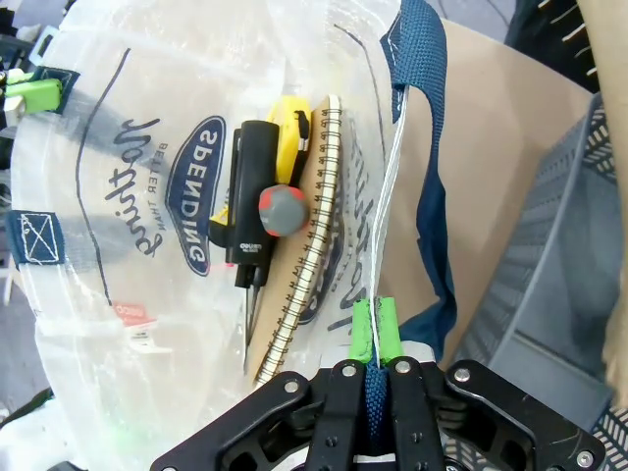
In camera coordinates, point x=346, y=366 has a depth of 10.2 cm.
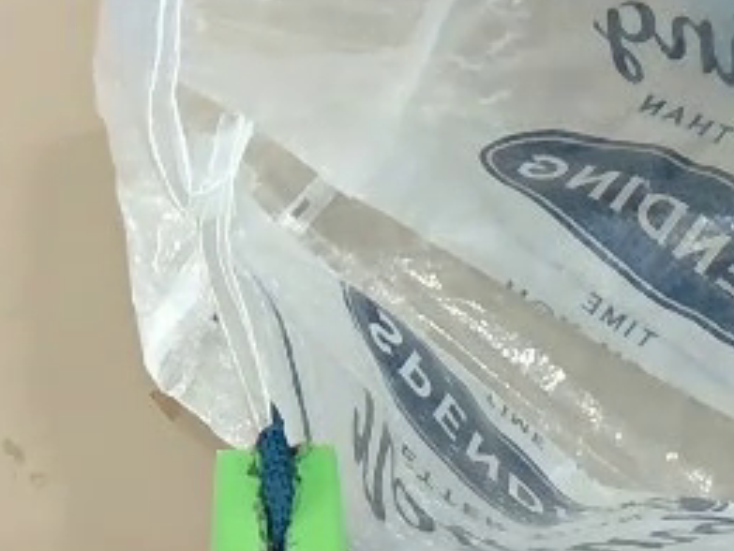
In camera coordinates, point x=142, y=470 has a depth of 36.4 cm.
